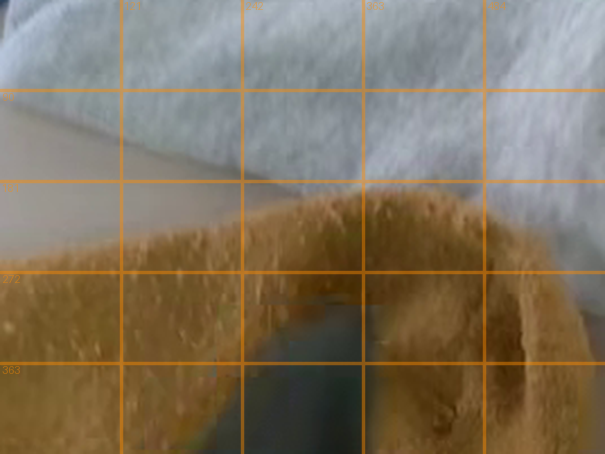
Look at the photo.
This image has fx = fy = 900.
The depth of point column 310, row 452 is eight centimetres.
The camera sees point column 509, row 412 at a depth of twelve centimetres.
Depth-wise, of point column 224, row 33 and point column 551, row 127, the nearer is point column 551, row 127.
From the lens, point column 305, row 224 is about fourteen centimetres away.
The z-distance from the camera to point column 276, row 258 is fourteen centimetres.
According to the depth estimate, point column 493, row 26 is sixteen centimetres from the camera.
